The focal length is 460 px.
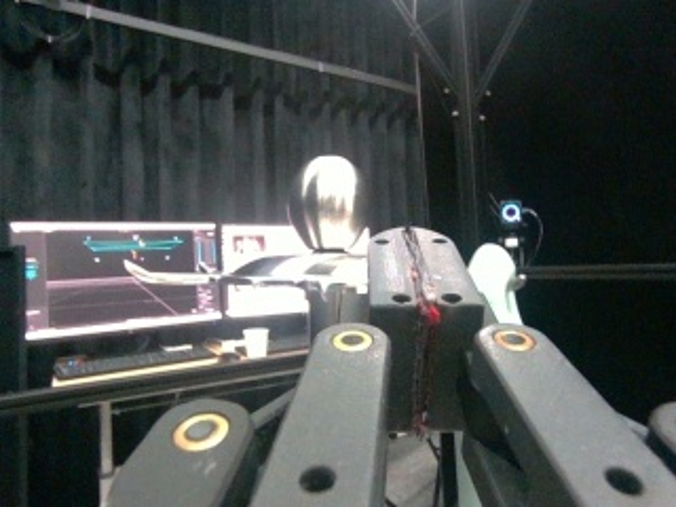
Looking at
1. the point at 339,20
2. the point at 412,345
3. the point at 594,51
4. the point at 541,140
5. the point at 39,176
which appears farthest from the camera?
the point at 339,20

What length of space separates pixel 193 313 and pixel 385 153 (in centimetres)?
152.3

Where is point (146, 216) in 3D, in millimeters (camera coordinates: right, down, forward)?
(-807, -157, 1990)

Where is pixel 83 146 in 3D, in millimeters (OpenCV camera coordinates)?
(-1021, -430, 1897)

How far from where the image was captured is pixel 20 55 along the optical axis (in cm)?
182.1

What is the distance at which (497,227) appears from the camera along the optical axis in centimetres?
153.1

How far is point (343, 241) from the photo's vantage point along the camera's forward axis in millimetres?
166

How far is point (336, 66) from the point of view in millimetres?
2495

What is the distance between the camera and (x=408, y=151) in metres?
2.752

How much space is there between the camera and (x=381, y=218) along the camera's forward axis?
2599 millimetres

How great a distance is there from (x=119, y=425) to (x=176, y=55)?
1568 mm

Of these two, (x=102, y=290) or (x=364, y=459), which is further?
(x=102, y=290)

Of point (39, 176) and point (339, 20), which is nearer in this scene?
point (39, 176)

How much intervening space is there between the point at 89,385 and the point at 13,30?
154.4cm

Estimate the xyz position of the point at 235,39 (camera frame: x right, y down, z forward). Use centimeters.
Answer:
(-48.8, -102.9, 222.4)

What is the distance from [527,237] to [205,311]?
111.2cm

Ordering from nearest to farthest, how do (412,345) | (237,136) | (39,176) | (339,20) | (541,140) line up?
(412,345)
(541,140)
(39,176)
(237,136)
(339,20)

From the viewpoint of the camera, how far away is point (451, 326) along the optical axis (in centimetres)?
8.1

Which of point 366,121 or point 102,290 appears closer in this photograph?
point 102,290

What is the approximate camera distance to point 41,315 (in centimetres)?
138.0

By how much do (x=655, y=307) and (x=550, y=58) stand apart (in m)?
0.796

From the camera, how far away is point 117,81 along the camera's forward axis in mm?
1986

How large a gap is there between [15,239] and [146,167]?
28.69 inches
